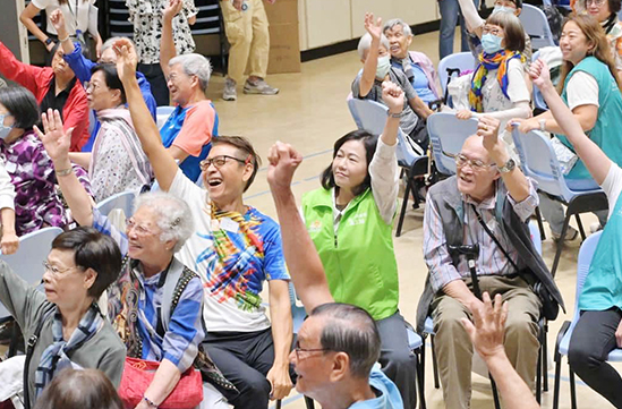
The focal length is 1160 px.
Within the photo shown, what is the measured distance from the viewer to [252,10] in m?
12.1

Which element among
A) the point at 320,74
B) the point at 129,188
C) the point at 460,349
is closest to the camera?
the point at 460,349

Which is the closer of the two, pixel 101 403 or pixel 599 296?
pixel 101 403

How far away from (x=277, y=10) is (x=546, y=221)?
653 cm

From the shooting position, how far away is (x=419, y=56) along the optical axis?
813cm

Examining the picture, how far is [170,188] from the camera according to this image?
4.70 meters

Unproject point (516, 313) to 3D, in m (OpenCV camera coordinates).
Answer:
(0.81, 0.43, 4.56)

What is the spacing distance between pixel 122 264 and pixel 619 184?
218cm

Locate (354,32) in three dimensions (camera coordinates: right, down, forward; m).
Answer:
(0.54, -2.13, 14.45)

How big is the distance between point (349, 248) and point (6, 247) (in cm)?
145

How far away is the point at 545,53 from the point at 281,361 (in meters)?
4.30

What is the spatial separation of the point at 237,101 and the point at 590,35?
594cm

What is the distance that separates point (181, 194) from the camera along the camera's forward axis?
15.3 ft

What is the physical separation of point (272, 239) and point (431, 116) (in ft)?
8.76

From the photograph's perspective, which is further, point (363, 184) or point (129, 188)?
point (129, 188)

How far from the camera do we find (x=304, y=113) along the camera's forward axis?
11211 mm

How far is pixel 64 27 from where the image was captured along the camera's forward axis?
269 inches

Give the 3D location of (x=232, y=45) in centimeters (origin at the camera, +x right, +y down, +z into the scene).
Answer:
(-80, -164, 1209)

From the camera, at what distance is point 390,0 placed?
49.0 feet

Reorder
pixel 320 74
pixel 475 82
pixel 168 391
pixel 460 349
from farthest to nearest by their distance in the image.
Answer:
pixel 320 74, pixel 475 82, pixel 460 349, pixel 168 391

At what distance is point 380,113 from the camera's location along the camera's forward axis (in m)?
7.09

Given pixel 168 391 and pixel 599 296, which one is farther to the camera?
pixel 599 296

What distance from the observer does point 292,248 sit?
12.3 ft
